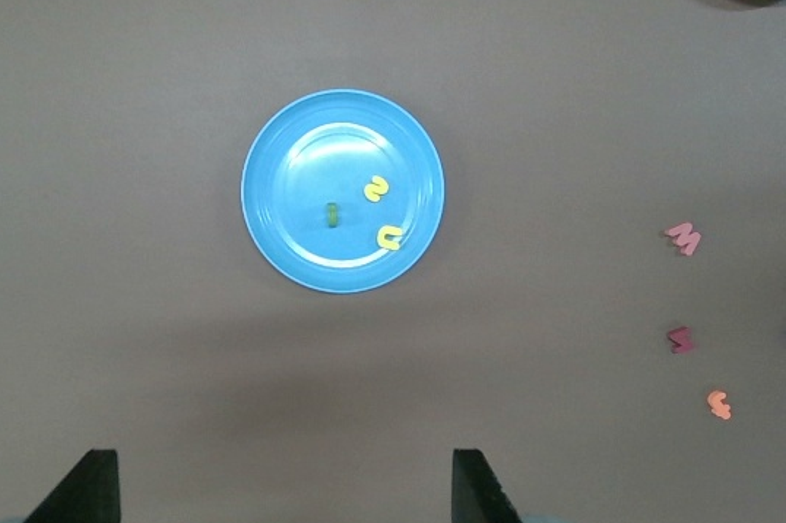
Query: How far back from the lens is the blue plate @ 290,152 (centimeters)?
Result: That's 56.4 centimeters.
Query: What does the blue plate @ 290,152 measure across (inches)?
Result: About 7.9 inches across.
